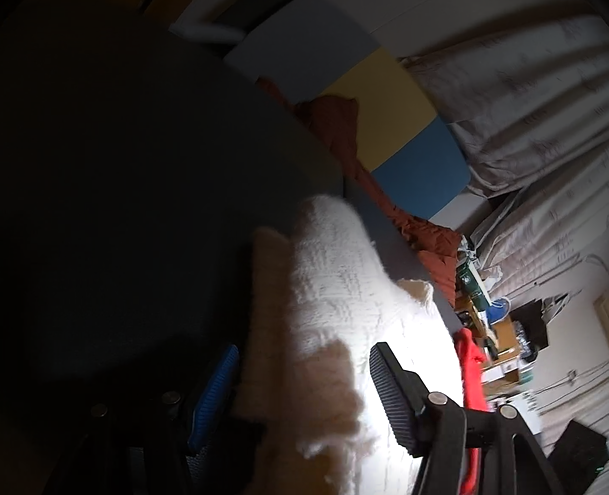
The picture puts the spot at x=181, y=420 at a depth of 6.0 centimeters.
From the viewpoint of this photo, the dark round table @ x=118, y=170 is 14.7 centimeters away.
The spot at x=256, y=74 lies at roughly 79.6 centimeters from the camera.
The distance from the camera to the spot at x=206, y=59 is 31.4 centimeters.
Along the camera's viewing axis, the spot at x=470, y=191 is 125.4 centimeters out.
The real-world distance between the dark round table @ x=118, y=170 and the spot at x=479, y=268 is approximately 178.9 centimeters.
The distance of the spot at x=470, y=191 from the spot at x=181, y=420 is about 159.9 centimeters.
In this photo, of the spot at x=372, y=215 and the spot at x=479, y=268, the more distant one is the spot at x=479, y=268.
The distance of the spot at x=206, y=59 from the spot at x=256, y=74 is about 58.9 centimeters.
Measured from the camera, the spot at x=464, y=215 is 143.8 centimeters away.
